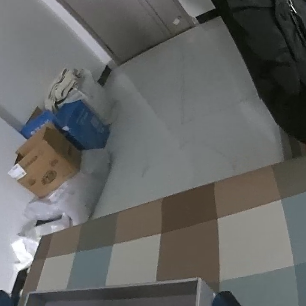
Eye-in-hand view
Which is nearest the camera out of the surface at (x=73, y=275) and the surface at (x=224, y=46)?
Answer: The surface at (x=73, y=275).
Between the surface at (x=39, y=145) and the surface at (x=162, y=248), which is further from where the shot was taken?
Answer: The surface at (x=39, y=145).
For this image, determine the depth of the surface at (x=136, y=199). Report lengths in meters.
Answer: 1.000 metres.
